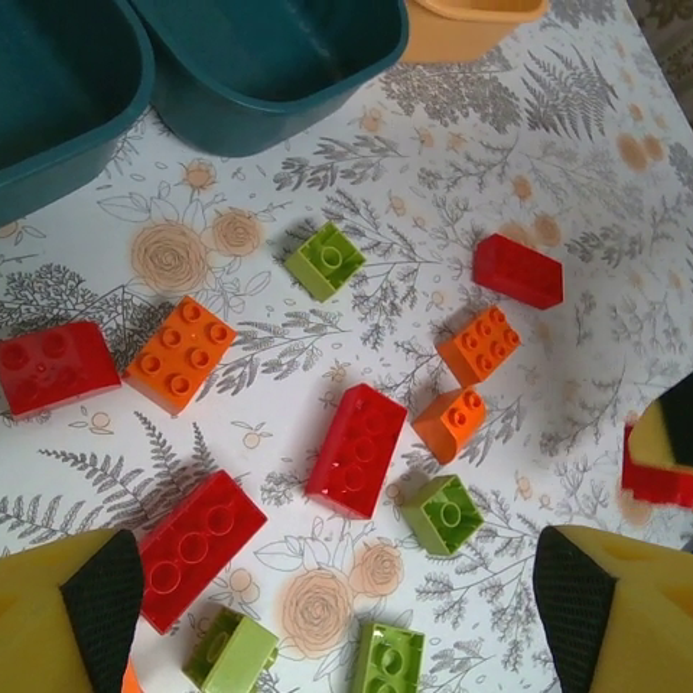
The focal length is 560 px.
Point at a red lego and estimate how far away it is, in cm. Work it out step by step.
Location: (348, 472)
Edges: (335, 509), (380, 395)
Apparent span = sqrt((380 - 335)^2 + (509 - 395)^2) = 123 px
Actual span: about 6.4 cm
Depth = focal length * actual span / apparent span = 560 * 6.4 / 123 = 29.1 cm
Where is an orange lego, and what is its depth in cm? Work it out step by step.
Location: (192, 340)
Edges: (150, 396), (211, 314)
Apparent span = sqrt((211 - 150)^2 + (396 - 314)^2) = 102 px
Actual span: about 4.9 cm
Depth = focal length * actual span / apparent span = 560 * 4.9 / 102 = 26.9 cm
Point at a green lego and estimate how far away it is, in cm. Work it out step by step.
Location: (327, 260)
Edges: (303, 283), (348, 241)
Apparent span = sqrt((348 - 303)^2 + (283 - 241)^2) = 62 px
Actual span: about 3.7 cm
Depth = focal length * actual span / apparent span = 560 * 3.7 / 62 = 33.4 cm
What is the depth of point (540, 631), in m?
0.336
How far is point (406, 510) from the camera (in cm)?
30.8
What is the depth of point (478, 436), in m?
0.355
